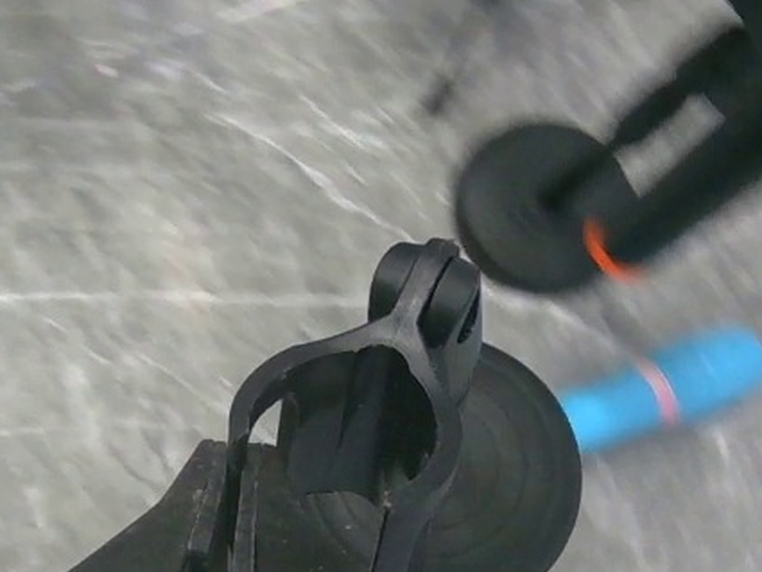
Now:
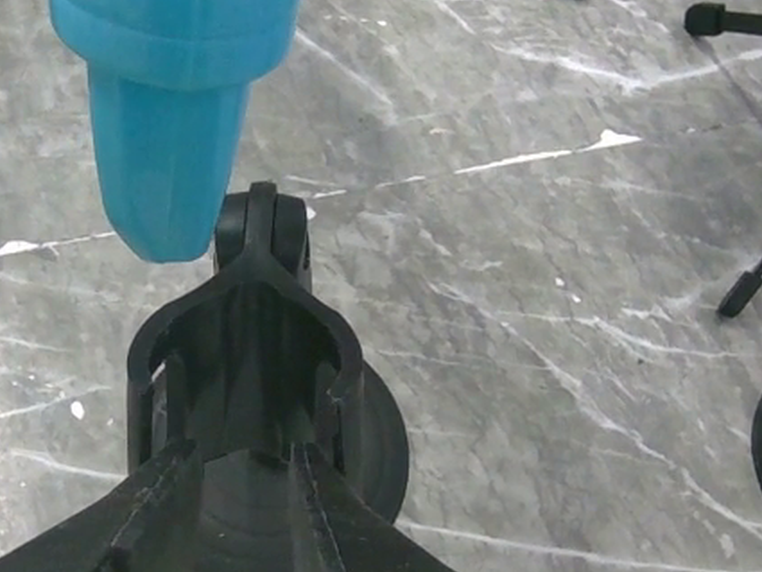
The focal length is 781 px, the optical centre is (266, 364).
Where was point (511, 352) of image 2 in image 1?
[274, 161]
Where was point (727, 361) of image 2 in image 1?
[433, 146]
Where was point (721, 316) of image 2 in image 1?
[429, 112]
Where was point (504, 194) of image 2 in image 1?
[263, 35]
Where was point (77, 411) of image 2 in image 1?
out of view
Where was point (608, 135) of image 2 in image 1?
out of view
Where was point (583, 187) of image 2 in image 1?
[323, 21]
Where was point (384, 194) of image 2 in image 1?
[164, 47]
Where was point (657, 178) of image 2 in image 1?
[380, 6]
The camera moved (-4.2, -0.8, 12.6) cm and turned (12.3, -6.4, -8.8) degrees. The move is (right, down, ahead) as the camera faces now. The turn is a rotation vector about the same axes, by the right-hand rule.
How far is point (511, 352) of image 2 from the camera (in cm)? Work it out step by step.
Match in image 1: (274, 161)
Lens distortion: small
With the camera's turn undone = (274, 161) rotated by (-12.3, 6.4, 8.8) degrees = (378, 342)
Shift in x = 378 - 511 = -133 px
Pixels from centre = 378 - 266 = 112 px
Depth = (focal length × move right - pixels from centre × move ahead) / shift = (781 × (-4.2) - 112 × 12.6) / (-133) = (-3280.2 - 1411.2) / (-133) = -4691.4 / (-133) = 35.3 cm
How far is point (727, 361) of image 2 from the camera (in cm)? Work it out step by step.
Match in image 1: (433, 146)
Lens distortion: small
With the camera's turn undone = (433, 146) rotated by (-12.3, 6.4, 8.8) degrees = (539, 349)
Shift in x = 539 - 727 = -188 px
Pixels from centre = 539 - 266 = 273 px
Depth = (focal length × move right - pixels from centre × move ahead) / shift = (781 × (-4.2) - 273 × 12.6) / (-188) = (-3280.2 - 3439.8) / (-188) = -6720 / (-188) = 35.7 cm
